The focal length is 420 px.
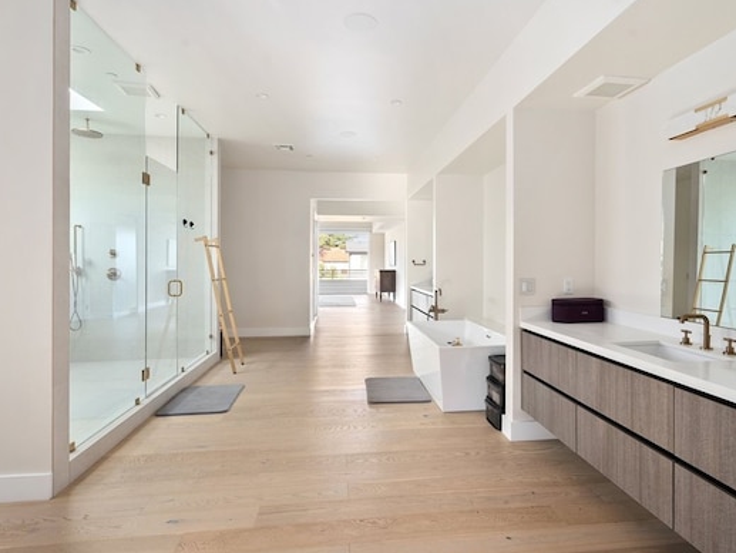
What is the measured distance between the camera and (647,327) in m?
2.51

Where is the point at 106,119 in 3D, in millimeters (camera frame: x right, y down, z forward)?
(-1848, -1119, 3137)

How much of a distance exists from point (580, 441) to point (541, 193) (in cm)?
167

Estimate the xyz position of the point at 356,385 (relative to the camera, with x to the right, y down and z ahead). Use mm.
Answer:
(-104, 1118, 4363)

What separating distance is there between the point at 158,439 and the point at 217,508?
117cm

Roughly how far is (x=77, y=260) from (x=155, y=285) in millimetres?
1253

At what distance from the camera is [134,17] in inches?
113

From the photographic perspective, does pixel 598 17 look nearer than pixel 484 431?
Yes

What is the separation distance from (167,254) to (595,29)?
12.9ft

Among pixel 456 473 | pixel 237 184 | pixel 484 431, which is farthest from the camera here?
pixel 237 184

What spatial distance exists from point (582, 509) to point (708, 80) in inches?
91.8

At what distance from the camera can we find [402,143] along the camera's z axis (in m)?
5.64

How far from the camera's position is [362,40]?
301cm

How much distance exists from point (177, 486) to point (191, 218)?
322cm

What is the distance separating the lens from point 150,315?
3901mm

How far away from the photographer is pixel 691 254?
2.24 m

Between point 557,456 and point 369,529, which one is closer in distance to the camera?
point 369,529

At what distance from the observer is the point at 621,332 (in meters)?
2.47

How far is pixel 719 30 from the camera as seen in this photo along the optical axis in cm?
191

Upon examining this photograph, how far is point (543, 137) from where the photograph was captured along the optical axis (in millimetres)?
2952

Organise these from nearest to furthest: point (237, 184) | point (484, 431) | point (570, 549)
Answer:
point (570, 549) < point (484, 431) < point (237, 184)

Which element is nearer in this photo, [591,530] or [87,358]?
[591,530]

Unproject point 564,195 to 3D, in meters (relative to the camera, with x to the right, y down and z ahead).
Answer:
(1.44, -0.59, 2.99)
